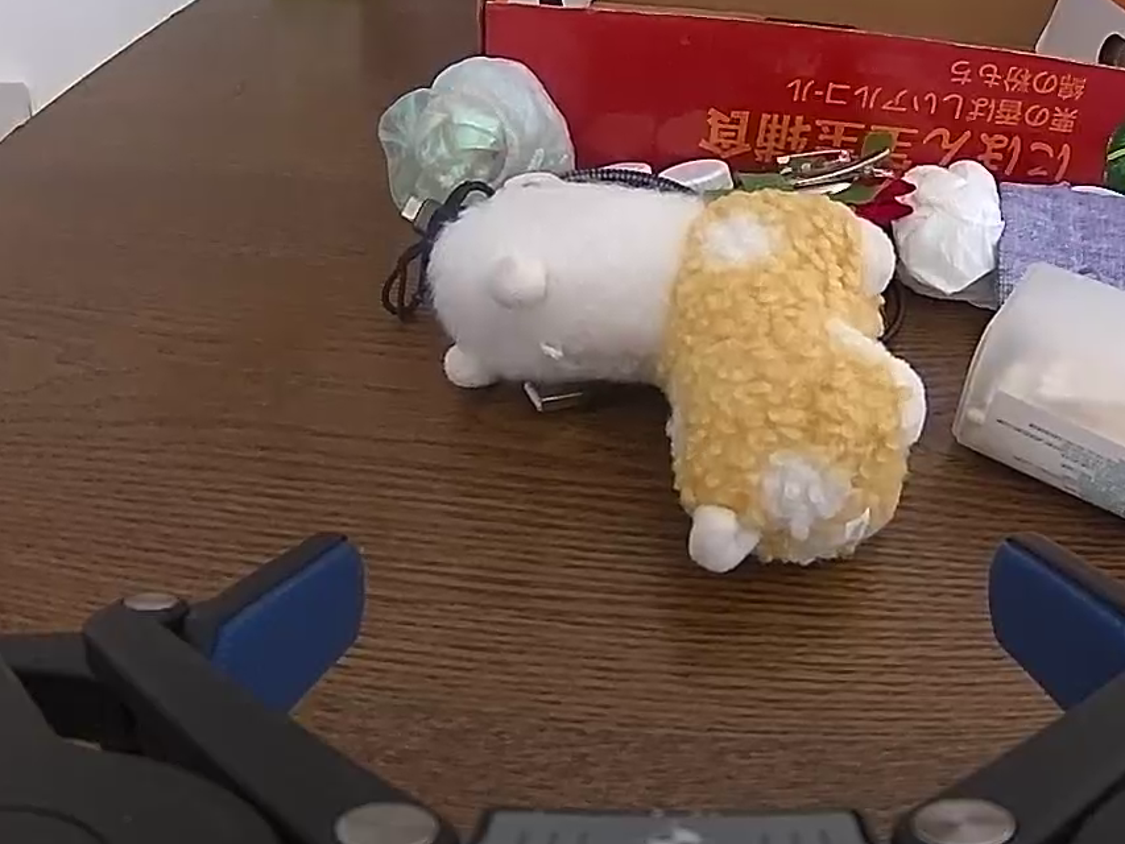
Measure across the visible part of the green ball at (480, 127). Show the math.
Physical size: about 6.4 cm
Edge pixels: (385, 160), (552, 103)
Size in pixels = sqrt((552 - 385)^2 + (160 - 103)^2) = 176 px
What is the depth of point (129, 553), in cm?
21.2
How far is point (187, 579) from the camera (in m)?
0.208
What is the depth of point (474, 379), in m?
0.263
